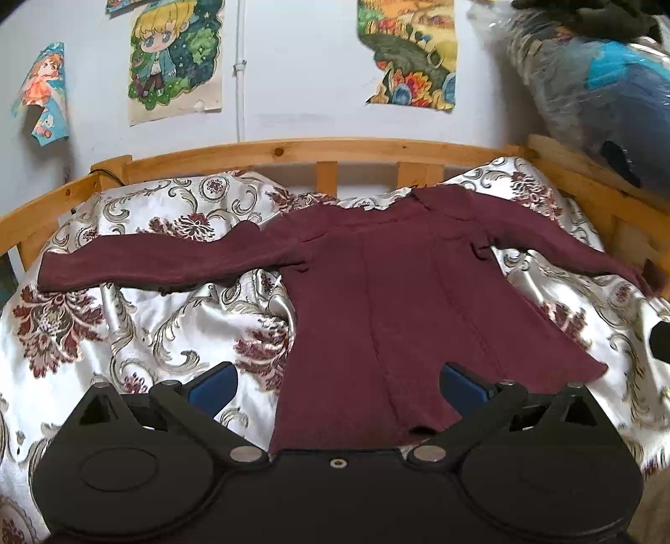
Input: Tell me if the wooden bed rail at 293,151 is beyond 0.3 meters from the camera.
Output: Yes
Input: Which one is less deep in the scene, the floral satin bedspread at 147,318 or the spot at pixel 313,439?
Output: The spot at pixel 313,439
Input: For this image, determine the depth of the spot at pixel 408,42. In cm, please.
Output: About 57.1 centimeters
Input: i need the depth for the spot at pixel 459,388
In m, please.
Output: About 0.118 meters
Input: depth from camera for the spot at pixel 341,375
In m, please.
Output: About 0.317 meters
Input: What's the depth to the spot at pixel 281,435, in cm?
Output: About 25.0 centimeters
